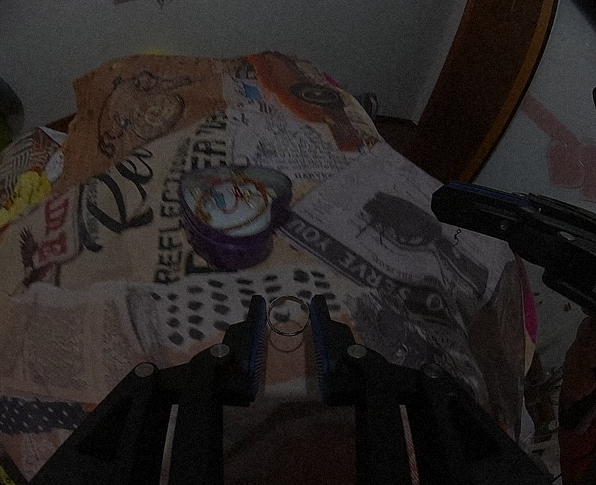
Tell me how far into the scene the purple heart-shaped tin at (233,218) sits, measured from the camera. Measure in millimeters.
About 187 millimeters

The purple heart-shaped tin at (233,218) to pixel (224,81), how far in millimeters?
About 491 millimeters

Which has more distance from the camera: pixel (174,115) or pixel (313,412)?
Pixel (174,115)

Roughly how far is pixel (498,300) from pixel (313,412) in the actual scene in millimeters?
About 234 millimeters

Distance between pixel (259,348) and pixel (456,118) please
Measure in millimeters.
About 2179 millimeters

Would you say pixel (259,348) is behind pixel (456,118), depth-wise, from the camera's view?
Nope

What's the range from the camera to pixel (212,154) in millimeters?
About 271 millimeters

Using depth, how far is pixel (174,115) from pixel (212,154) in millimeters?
About 291 millimeters

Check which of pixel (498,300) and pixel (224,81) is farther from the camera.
Pixel (224,81)

